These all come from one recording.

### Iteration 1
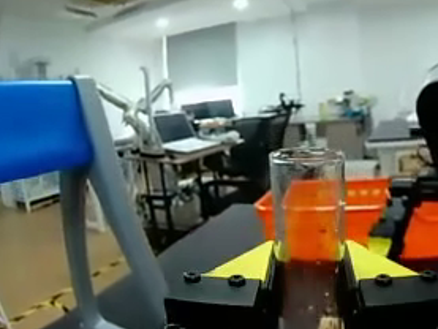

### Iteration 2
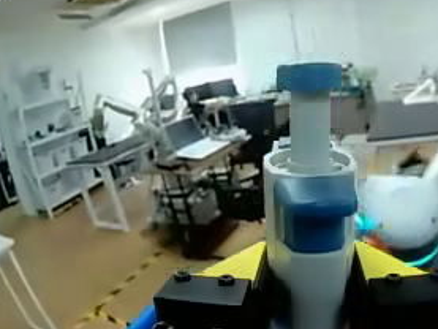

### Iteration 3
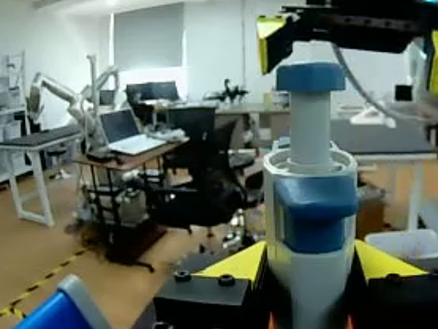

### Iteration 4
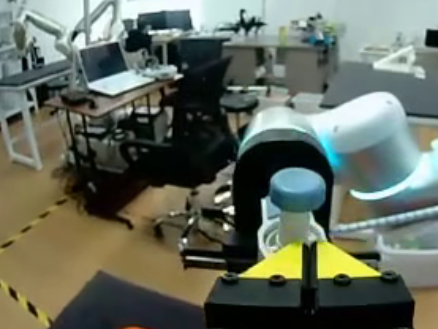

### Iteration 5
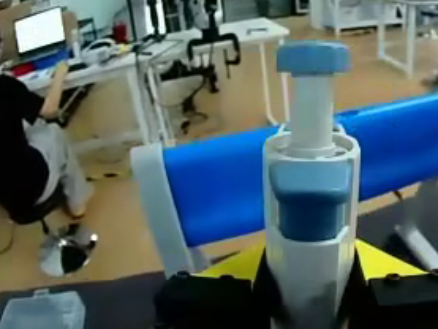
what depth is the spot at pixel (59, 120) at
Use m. 2.97
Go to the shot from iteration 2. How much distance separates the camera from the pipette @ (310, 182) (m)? 0.08
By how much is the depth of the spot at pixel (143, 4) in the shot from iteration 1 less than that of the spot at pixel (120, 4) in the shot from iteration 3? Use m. 0.70
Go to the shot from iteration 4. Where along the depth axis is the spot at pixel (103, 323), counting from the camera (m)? 0.46
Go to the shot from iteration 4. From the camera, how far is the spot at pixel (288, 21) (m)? 4.41
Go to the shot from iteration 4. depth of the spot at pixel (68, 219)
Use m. 2.03
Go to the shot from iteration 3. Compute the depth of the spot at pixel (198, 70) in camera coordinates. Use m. 5.34
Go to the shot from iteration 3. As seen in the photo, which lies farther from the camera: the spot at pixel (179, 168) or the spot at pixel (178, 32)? spot at pixel (178, 32)
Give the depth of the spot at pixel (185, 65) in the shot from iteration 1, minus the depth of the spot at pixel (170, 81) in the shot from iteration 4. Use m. 4.18
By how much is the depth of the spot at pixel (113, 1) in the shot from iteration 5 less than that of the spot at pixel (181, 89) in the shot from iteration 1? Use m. 1.31
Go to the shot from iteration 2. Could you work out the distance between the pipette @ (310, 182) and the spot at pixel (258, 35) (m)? 5.66
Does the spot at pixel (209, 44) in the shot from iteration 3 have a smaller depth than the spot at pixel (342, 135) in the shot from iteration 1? no
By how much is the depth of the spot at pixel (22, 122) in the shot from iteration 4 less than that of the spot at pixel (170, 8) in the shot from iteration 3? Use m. 1.40
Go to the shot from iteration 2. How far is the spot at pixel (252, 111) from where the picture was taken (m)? 4.24
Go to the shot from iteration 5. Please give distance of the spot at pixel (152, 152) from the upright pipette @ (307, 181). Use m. 0.15
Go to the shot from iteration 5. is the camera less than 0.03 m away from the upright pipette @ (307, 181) no
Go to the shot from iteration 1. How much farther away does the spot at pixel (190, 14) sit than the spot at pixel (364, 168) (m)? 1.49
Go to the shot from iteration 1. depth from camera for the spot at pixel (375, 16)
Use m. 4.33
